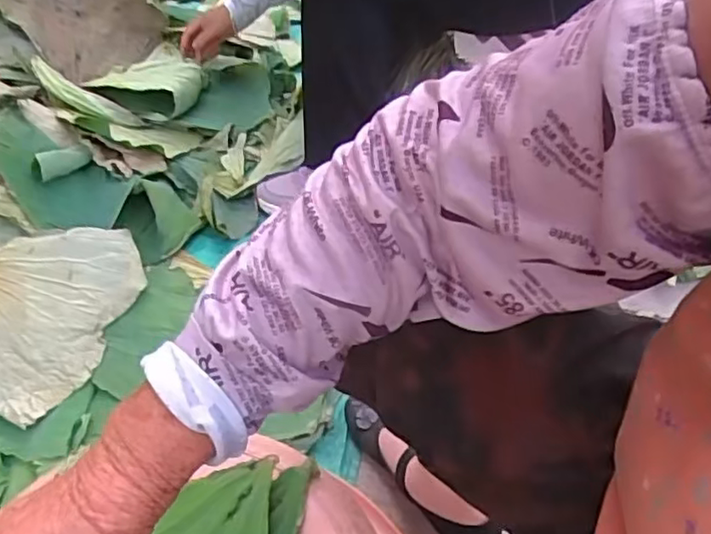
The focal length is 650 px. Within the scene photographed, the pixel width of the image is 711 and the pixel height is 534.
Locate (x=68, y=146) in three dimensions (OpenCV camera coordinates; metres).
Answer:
(-0.473, -0.198, 1.052)

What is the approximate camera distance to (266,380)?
0.315m

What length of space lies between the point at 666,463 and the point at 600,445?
0.361 ft

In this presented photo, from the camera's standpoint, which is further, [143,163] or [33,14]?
[33,14]

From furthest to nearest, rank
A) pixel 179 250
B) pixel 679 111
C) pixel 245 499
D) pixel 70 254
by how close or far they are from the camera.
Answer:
pixel 179 250 → pixel 70 254 → pixel 245 499 → pixel 679 111

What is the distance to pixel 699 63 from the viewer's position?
218mm

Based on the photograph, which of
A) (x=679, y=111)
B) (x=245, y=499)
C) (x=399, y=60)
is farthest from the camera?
(x=399, y=60)

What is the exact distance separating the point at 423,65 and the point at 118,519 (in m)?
1.034

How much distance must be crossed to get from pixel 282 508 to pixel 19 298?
0.543 metres

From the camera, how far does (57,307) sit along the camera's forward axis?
0.871 m

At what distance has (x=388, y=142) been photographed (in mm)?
309

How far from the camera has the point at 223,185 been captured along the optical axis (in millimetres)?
1121

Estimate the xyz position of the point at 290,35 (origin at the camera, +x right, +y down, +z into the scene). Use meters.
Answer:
(-0.173, -0.611, 1.714)

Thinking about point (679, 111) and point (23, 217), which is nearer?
point (679, 111)

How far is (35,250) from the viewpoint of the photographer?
0.897 m

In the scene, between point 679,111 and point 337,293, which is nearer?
point 679,111

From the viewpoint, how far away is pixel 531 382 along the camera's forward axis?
375mm

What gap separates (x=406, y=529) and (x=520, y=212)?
0.527 meters

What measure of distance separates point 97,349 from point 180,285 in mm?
159

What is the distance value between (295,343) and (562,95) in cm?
16.2

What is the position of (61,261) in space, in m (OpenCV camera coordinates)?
(-0.414, -0.008, 0.900)

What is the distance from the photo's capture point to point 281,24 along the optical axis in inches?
66.86

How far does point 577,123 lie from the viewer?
24.9 centimetres
